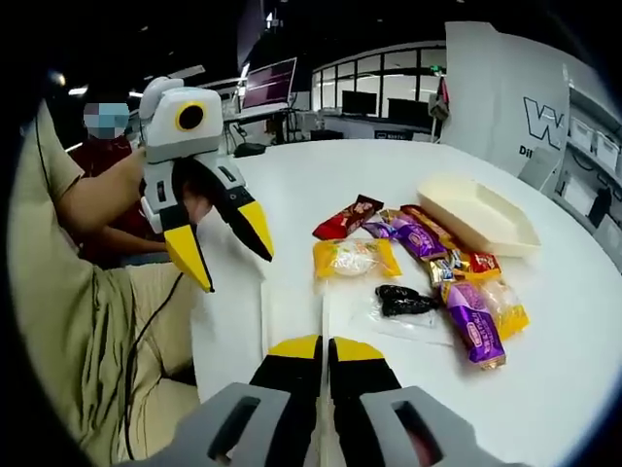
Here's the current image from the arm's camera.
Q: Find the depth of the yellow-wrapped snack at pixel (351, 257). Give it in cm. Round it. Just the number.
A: 17
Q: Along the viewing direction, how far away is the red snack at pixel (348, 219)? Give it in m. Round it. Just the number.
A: 0.22
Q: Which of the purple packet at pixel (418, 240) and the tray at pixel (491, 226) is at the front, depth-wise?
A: purple packet
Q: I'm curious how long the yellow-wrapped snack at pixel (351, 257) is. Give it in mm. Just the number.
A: 69
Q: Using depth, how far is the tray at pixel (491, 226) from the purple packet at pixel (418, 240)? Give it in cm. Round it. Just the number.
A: 17
